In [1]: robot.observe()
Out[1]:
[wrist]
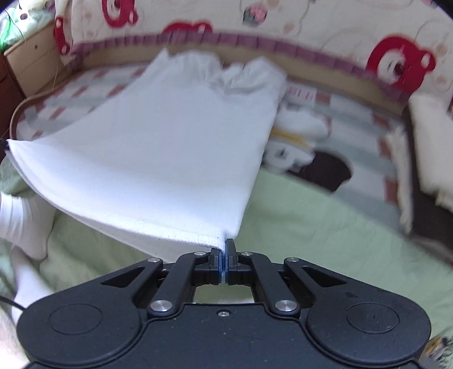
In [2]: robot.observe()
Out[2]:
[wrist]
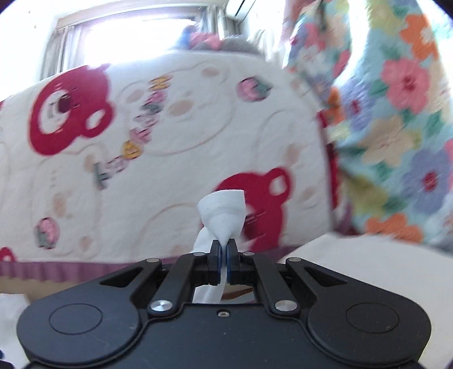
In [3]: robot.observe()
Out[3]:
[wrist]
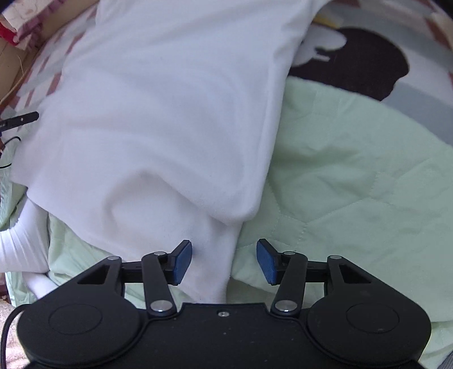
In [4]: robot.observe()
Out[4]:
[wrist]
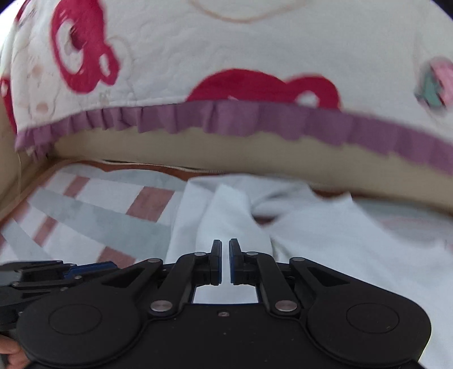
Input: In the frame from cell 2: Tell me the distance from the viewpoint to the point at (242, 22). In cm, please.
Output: Somewhere near 174.2 centimetres.
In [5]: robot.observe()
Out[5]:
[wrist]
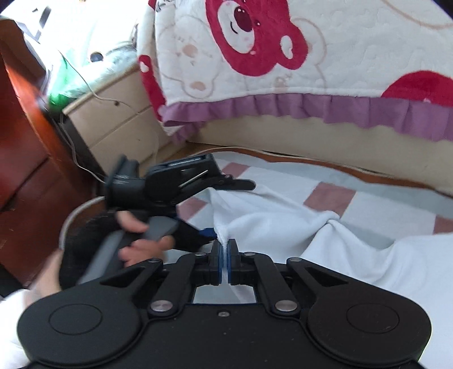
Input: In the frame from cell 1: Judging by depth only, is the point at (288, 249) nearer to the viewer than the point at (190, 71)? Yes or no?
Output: Yes
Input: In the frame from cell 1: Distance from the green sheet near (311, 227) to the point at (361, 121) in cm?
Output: 35.0 centimetres or so.
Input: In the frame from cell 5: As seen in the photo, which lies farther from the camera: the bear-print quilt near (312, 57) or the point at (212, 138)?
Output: I'd go with the point at (212, 138).
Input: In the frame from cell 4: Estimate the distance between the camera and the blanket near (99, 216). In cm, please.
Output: About 31.4 centimetres.
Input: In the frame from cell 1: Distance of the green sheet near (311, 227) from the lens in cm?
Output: 26.7 centimetres from the camera.
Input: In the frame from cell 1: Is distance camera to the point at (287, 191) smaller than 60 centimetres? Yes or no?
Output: Yes
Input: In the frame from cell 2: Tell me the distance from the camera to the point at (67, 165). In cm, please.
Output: Somewhere near 32.8 centimetres.
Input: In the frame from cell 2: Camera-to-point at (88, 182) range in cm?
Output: About 34.1 centimetres from the camera.
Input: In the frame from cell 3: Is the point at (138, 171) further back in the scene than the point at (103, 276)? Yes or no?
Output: Yes
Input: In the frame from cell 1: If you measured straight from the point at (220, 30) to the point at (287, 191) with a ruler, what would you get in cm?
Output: Around 53.1 centimetres.
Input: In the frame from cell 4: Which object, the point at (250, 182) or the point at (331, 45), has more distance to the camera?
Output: The point at (250, 182) is further away.
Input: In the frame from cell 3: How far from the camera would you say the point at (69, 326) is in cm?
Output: Roughly 4.0 centimetres.
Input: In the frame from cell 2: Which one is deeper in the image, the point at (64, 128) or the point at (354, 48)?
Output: The more distant is the point at (354, 48).
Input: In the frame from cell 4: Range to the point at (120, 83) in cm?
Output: I'd estimate 25.6 centimetres.
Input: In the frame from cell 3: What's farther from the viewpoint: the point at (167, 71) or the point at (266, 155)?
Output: The point at (167, 71) is further away.
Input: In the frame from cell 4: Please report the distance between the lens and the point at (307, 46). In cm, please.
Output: 15.7 centimetres.
